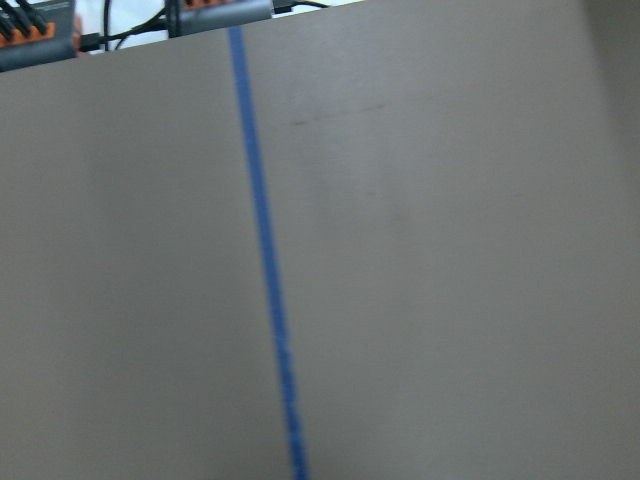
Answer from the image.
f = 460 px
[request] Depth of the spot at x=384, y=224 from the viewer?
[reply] 13.1 in
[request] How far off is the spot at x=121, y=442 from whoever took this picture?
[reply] 12.7 in
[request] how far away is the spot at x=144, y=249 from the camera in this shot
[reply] 13.2 in
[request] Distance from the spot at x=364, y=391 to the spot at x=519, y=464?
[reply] 4.6 in
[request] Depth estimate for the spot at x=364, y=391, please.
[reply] 12.7 in
